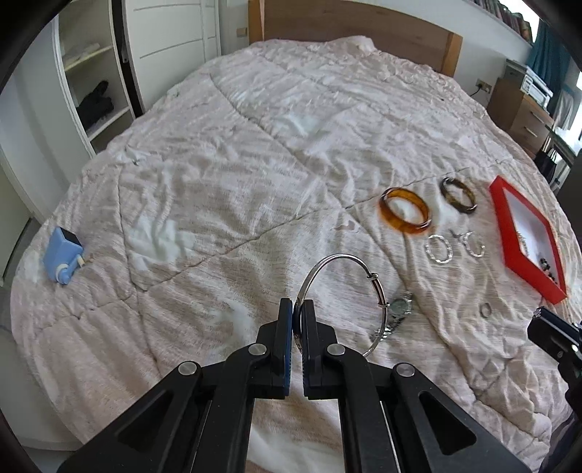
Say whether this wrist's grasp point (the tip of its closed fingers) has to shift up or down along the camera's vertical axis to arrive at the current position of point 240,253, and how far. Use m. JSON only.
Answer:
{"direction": "up", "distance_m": 0.029}

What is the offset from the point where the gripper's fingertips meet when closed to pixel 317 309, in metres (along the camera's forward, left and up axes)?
(0.072, -0.020, -0.023)

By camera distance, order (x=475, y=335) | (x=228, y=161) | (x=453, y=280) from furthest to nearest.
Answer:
1. (x=228, y=161)
2. (x=453, y=280)
3. (x=475, y=335)

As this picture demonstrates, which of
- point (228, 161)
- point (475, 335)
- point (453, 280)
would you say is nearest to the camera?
point (475, 335)

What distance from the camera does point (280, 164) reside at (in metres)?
0.304

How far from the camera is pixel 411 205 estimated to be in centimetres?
27.3

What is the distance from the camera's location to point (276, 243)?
228 mm

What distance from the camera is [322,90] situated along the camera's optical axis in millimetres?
502

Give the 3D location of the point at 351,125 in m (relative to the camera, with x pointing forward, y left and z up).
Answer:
(0.383, -0.108, 0.239)

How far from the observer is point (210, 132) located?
37.4 centimetres

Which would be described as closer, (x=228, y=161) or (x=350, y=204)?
(x=350, y=204)

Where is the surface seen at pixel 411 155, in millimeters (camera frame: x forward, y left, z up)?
(341, -207, 166)

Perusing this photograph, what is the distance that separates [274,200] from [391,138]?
0.937ft

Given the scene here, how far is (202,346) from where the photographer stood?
177mm

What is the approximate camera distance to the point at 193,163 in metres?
0.302

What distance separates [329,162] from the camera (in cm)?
31.3

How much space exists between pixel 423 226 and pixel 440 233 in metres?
0.029

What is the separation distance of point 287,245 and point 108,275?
0.233m

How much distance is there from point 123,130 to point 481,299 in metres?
1.427

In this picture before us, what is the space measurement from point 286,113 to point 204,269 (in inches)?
14.43

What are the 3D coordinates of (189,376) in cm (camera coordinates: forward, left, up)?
(6.1, 3.7, -4.4)

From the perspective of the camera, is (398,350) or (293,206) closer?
(398,350)

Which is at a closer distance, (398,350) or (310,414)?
(310,414)

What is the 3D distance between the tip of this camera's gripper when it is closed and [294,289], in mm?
78

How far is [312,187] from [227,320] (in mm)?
185

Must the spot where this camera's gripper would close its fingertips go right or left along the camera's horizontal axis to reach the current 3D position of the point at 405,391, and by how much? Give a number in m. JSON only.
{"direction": "right", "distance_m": 0.034}

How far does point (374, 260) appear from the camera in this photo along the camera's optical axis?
0.226 m
